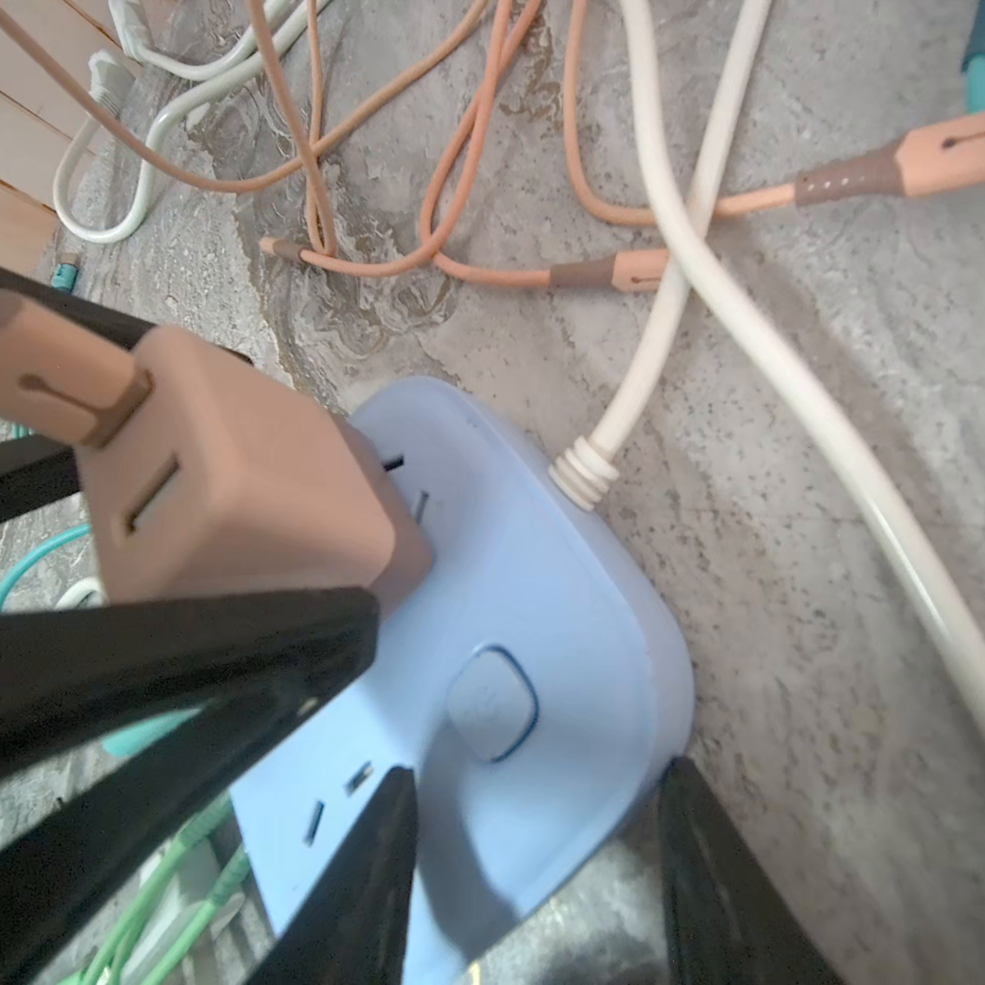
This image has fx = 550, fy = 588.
- To give the peach plug at (235,477) more sideways clearance from the pale blue socket at (524,614), which way should the peach plug at (235,477) be slid in the image, left or right?
- left
- Suppose this photo were printed on window glass so it reads correctly from indoors. Seen from outdoors, is the peach plug at (235,477) to the right or left of the pale blue socket at (524,614)?
- right
